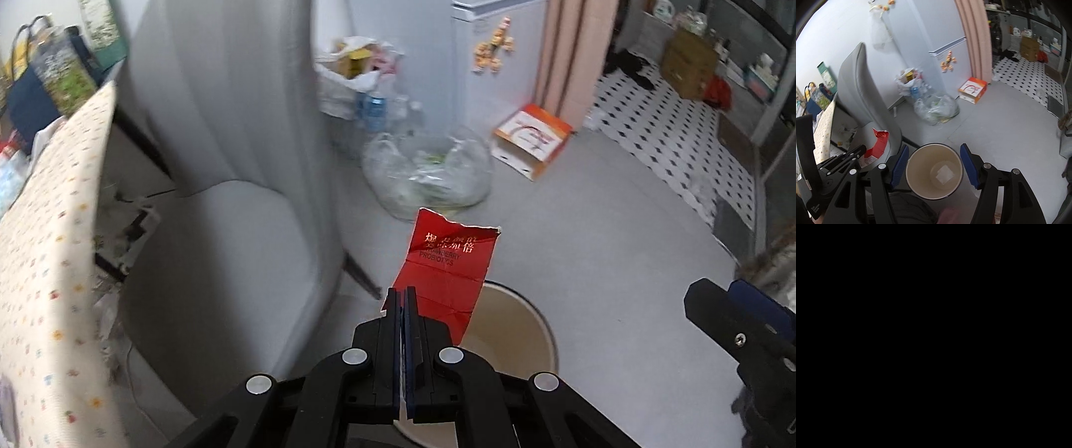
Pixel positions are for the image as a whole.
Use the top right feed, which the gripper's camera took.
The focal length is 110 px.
What distance is the red wrapper at (878, 145) from the camera at (m)?
about 0.207 metres
What's the 3D distance the white paper scrap at (945, 174) to pixel (967, 104) (m)?
about 0.724 metres
How far does the camera sit from the white paper scrap at (945, 174) (m)?
about 0.568 metres
Need the closer of pixel (916, 148) and pixel (967, 104) to the camera.
pixel (916, 148)
How distant is the red wrapper at (878, 145) from pixel (859, 44) (m)?
about 0.404 metres
Estimate how far pixel (918, 112) lies from pixel (930, 119) in the physical scene. Give it in m.
about 0.120 metres
How long would a straight line from pixel (1004, 120) to pixel (916, 148) be (m)?
about 0.800 metres
Farther one, pixel (859, 44) or pixel (1004, 120)?
pixel (1004, 120)
